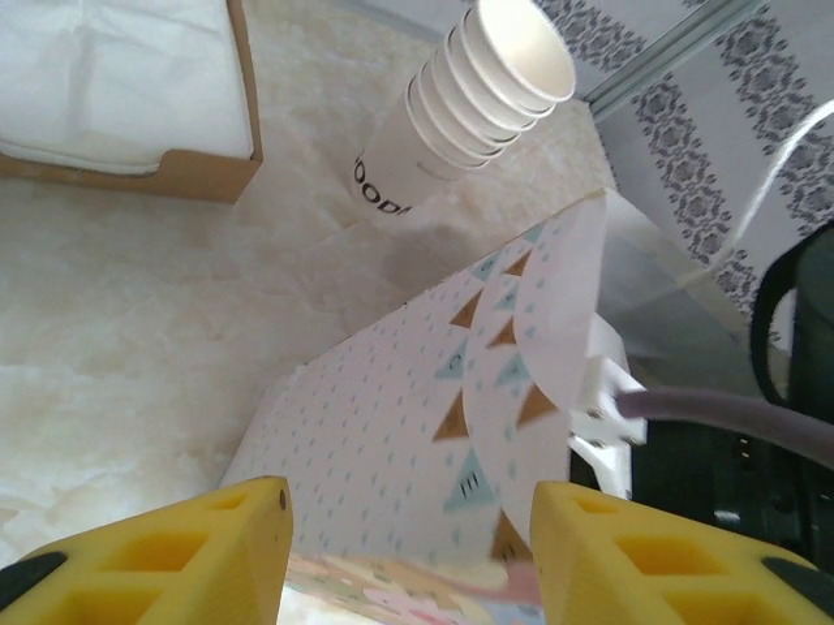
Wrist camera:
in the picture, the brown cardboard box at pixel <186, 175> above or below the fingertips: above
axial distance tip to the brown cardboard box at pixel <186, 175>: 27.5 cm
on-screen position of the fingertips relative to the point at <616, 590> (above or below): above
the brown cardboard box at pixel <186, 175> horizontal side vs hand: left
